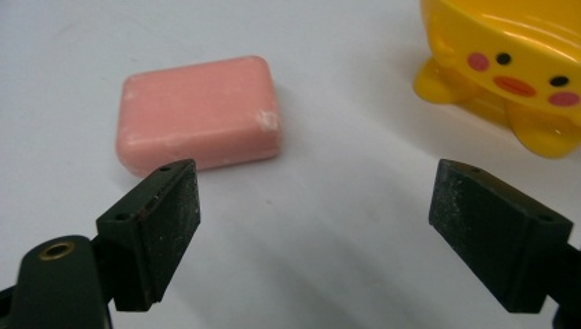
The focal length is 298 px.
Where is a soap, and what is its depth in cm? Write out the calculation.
Location: (198, 111)
Edge pixels: (117, 130), (277, 105)
Size in pixels = √((277 - 117)² + (130 - 105)²) = 162 px
Actual size ≈ 7.4 cm
Depth = focal length · actual size / size in pixels = 298 · 7.4 / 162 = 13.6 cm
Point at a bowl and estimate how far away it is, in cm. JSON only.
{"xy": [511, 65], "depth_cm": 12.1}
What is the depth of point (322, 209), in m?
0.143
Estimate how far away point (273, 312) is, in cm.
12.1
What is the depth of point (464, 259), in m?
0.084
